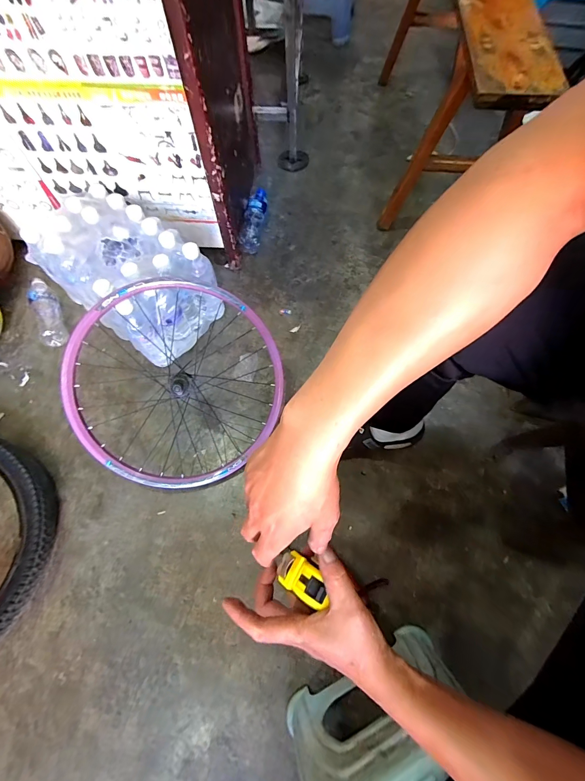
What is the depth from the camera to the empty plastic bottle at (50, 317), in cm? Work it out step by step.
Opposite edges: (35, 278), (59, 347)
Real size across the line of sight: about 19.0 cm
Size in the image = sqrt((59 - 35)^2 + (347 - 278)^2) = 73 px
Focal length: about 320 px
Distance = focal length * real size / size in the image = 320 * 19.0 / 73 = 83.3 cm
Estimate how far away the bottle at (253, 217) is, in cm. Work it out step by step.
Opposite edges: (260, 187), (247, 254)
Real size across the line of sight: about 20.0 cm
Size in the image = sqrt((260 - 247)^2 + (254 - 187)^2) = 68 px
Distance = focal length * real size / size in the image = 320 * 20.0 / 68 = 94.1 cm
